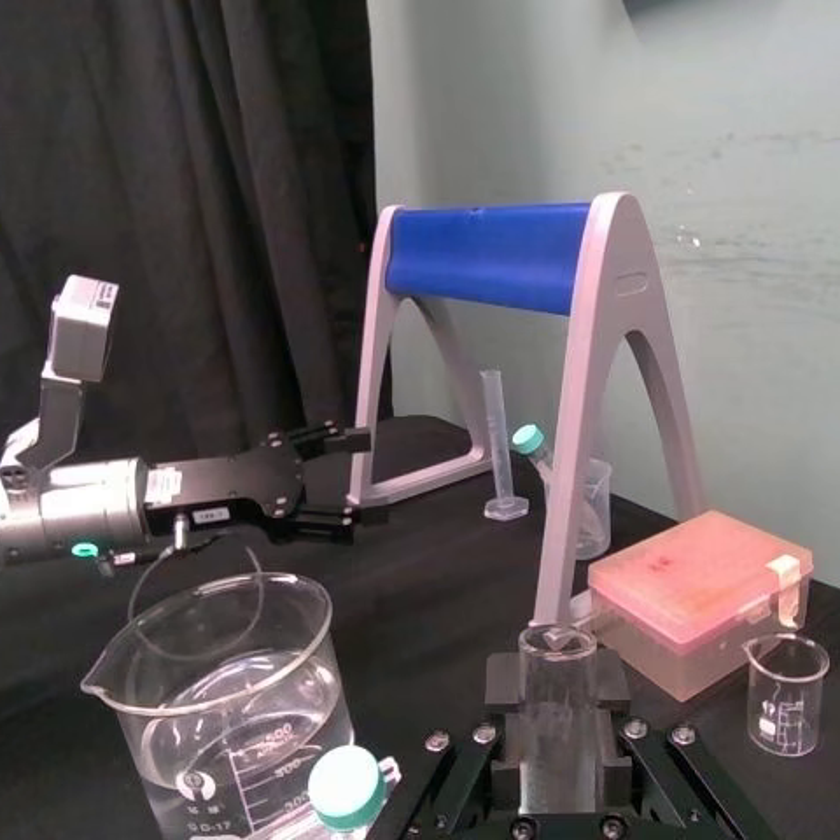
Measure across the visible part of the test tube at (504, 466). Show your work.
Actual size ≈ 11.4 cm
Edge pixels: (503, 395), (506, 520)
Apparent size = √((506 - 503)² + (520 - 395)²) = 125 px
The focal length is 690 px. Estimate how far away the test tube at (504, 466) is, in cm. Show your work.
Depth = focal length · actual size / apparent size = 690 · 11.4 / 125 = 62.9 cm
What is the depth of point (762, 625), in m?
0.409
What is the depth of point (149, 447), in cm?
122.6
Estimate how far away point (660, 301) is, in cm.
43.0
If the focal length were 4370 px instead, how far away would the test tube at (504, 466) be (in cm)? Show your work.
Depth = focal length · actual size / apparent size = 4370 · 11.4 / 125 = 398.5 cm
